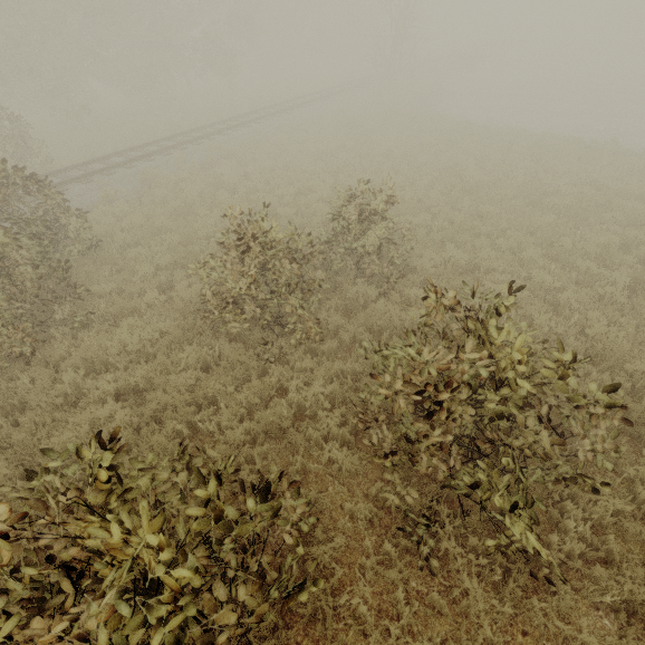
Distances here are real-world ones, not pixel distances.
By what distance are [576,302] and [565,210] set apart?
528cm

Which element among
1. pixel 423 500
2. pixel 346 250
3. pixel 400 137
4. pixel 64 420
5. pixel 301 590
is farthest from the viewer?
pixel 400 137

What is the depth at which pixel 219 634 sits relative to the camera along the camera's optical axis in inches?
94.0

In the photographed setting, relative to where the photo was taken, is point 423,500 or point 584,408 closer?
point 584,408

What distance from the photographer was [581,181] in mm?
13252

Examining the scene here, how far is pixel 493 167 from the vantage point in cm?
1455

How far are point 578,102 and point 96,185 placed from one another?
33017 mm

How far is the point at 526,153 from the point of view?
16.3 meters

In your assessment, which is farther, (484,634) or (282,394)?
(282,394)

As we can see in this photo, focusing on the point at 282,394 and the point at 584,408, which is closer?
the point at 584,408

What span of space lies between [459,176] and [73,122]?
24278 mm

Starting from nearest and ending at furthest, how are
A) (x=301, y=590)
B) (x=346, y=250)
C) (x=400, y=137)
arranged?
1. (x=301, y=590)
2. (x=346, y=250)
3. (x=400, y=137)

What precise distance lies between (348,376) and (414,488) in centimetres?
239

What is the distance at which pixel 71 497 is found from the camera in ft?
8.02

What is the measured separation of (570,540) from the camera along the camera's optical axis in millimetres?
4371

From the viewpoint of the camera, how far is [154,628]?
2.14m

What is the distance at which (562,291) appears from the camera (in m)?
8.13

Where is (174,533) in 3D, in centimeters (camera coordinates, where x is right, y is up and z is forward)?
(-122, -174, 291)

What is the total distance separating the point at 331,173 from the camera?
1554 centimetres
